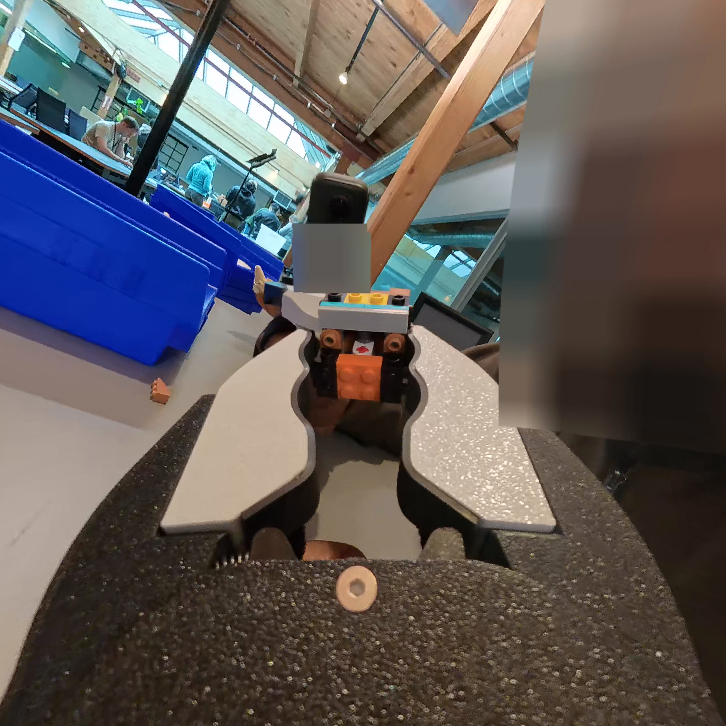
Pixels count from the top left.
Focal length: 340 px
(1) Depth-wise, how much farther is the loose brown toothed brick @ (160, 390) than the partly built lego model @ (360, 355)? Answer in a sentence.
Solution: The loose brown toothed brick @ (160, 390) is 5.3 in farther back.
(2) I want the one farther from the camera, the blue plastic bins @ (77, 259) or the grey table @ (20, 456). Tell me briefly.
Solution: The blue plastic bins.
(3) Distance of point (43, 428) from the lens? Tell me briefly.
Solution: About 7.2 in from the camera.
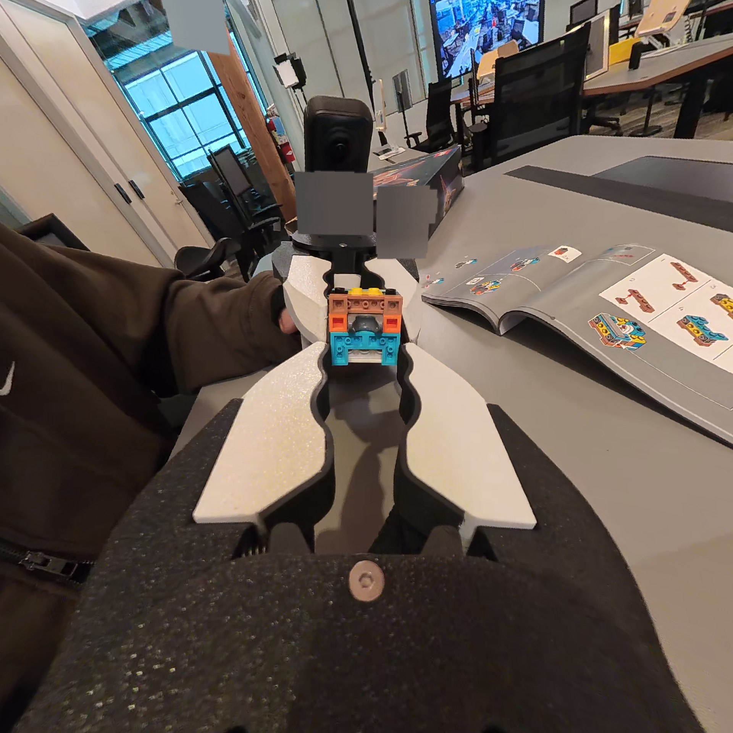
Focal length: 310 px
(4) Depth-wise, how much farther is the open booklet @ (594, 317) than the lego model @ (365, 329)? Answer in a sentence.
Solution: The open booklet @ (594, 317) is 3.2 in farther back.
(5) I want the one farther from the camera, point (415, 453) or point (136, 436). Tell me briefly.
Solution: Point (136, 436).
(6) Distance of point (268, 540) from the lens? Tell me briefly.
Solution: About 2.5 in from the camera.
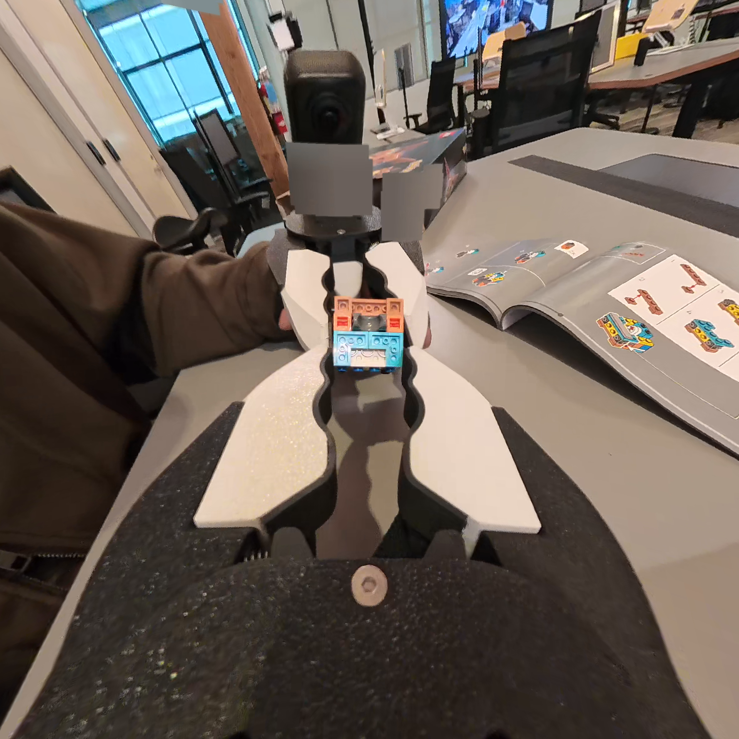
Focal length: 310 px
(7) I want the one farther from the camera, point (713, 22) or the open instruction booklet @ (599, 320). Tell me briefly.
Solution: Point (713, 22).
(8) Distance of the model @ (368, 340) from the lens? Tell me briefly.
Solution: About 5.5 in from the camera.
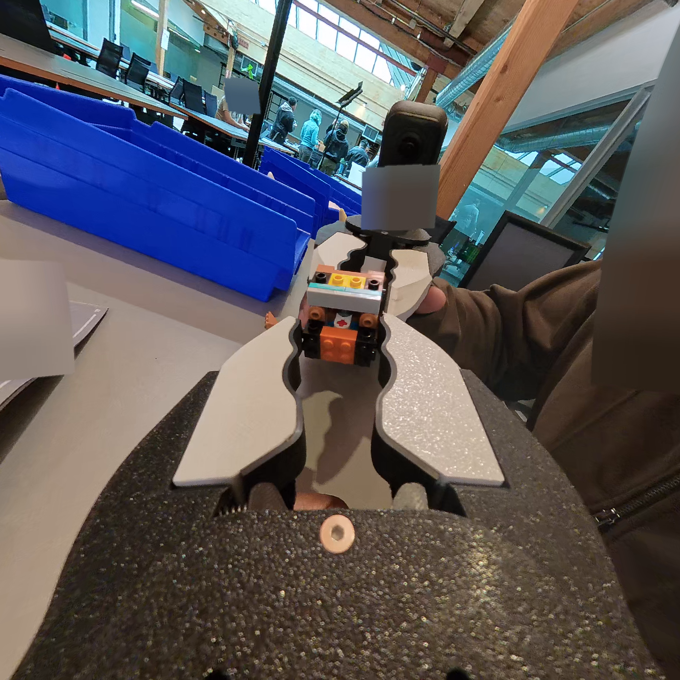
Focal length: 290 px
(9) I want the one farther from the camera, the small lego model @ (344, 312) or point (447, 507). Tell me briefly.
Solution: The small lego model @ (344, 312).
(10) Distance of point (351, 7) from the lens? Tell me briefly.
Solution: About 176.1 in from the camera.
